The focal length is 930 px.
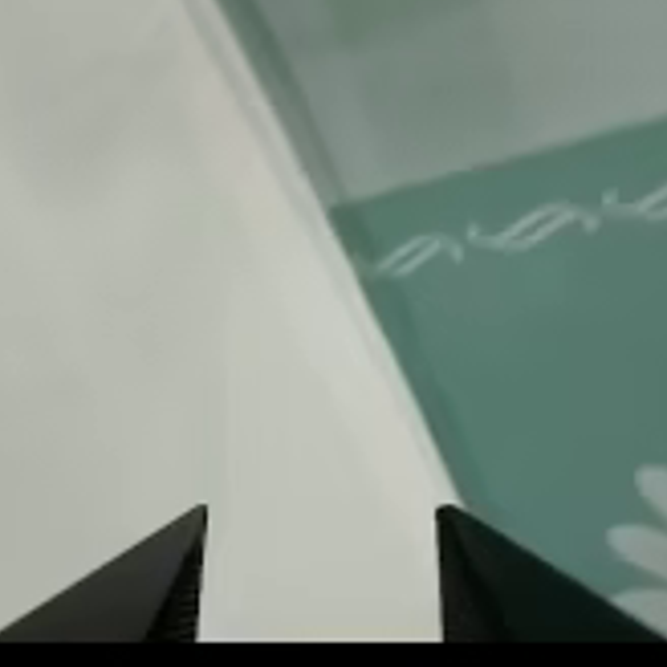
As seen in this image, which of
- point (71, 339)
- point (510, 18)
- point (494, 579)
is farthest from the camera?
point (71, 339)

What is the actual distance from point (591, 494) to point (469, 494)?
0.116 ft

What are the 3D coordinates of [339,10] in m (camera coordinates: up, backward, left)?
(0.087, -0.253, -0.002)

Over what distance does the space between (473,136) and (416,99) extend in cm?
1.9

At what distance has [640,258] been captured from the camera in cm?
23.8

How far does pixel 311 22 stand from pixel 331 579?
0.570 ft

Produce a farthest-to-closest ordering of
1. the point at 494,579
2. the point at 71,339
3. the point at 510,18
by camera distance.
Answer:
the point at 71,339 > the point at 510,18 > the point at 494,579

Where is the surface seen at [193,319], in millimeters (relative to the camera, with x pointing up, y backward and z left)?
(5, -303, 46)

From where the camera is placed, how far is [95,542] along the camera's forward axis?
0.350 m

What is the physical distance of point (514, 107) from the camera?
24.1cm

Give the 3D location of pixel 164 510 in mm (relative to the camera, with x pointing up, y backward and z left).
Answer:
(-63, -331, 60)

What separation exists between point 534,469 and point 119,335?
0.146 metres

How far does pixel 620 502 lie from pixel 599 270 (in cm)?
6.5

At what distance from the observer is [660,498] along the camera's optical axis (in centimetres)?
25.1

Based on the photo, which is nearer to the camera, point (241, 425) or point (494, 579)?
point (494, 579)

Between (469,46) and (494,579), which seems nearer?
(494,579)

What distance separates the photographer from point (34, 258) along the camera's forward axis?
327 mm

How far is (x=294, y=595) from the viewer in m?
0.315

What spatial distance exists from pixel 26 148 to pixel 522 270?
0.565ft

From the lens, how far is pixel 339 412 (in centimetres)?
28.7

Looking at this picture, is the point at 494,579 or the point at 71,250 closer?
the point at 494,579

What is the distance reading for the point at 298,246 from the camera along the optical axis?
278 millimetres

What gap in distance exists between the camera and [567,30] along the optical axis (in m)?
0.231
